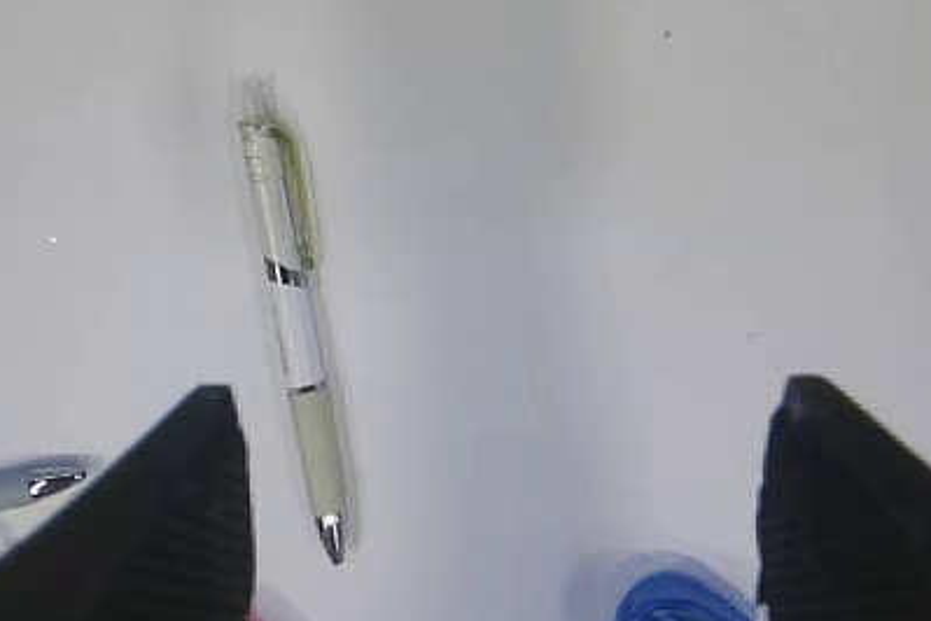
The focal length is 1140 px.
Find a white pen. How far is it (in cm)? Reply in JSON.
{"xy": [274, 159], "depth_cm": 35.1}
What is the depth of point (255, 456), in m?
0.36
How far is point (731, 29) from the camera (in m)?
0.34
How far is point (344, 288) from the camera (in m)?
0.36
